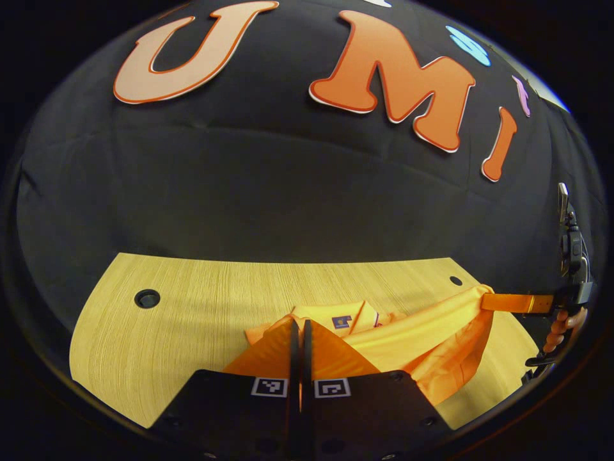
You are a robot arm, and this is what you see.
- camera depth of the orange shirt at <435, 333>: 20.5 centimeters
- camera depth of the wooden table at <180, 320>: 27.3 centimeters
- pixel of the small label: <342, 322>
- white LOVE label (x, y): not in view
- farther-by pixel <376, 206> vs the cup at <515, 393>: not in the image
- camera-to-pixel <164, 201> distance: 32.8 centimeters
